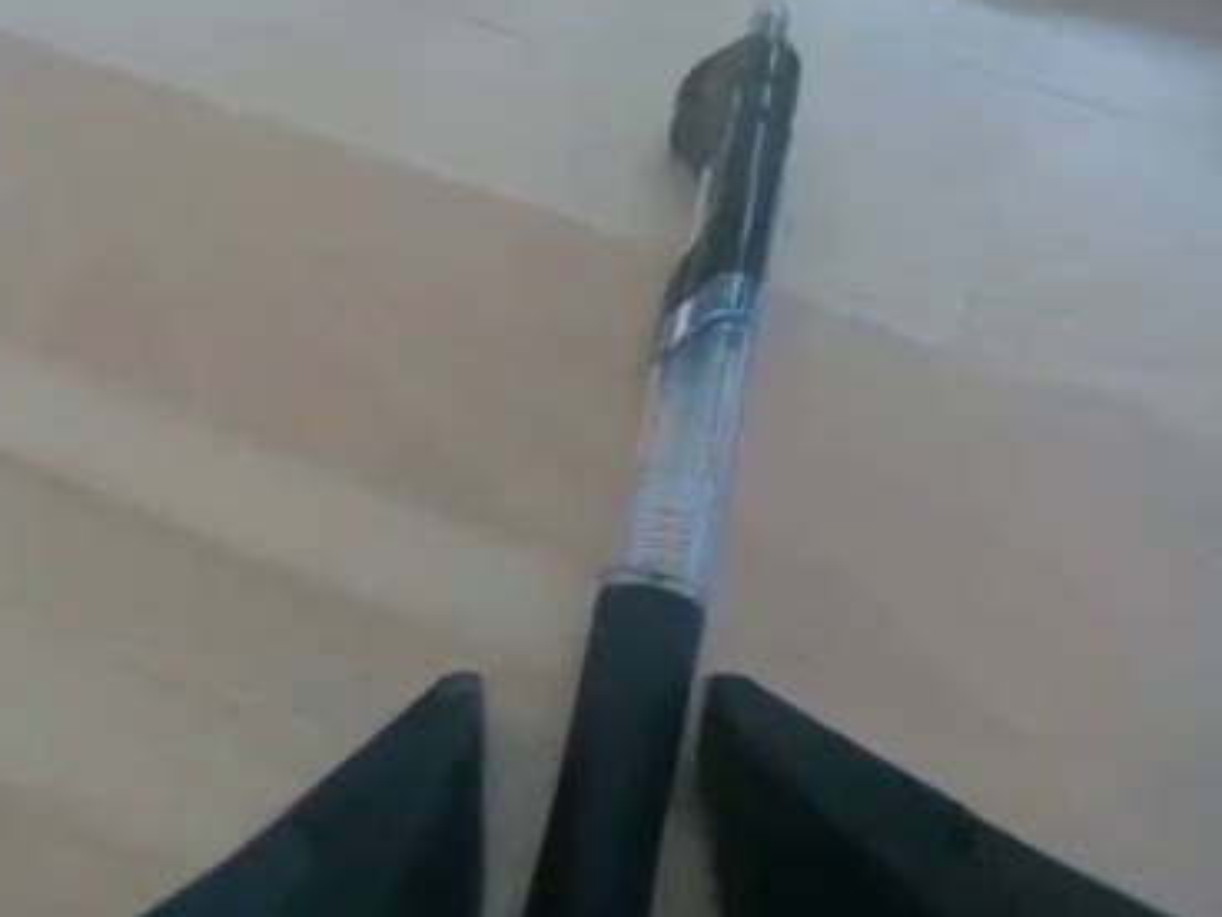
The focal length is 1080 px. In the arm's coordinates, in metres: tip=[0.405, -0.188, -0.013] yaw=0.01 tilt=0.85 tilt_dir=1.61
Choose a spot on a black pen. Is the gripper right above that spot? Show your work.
Black pen: at (728, 131)
Spot straight below the gripper: (603, 743)
Offset right in the image ~ 0.019 m
Offset up in the image ~ 0.077 m
Image right, in the arm's axes = (cos(yaw), sin(yaw)) = (cos(0.01), sin(0.01)) = (1.000, 0.010)
Image up, in the arm's axes = (-sin(yaw), cos(yaw)) = (-0.010, 1.000)
Move = offset right * image right + offset up * image up = 0.019 * (1.000, 0.010) + 0.077 * (-0.010, 1.000) = (0.018, 0.077) m
Goal = tip + move = (0.405, -0.188) + (0.018, 0.077) = (0.423, -0.111) m
Distance to move = sqrt(0.018**2 + 0.077**2) = 0.079 m
Lined up (within 0.02 m)? 0.079 >= 0.02, so no
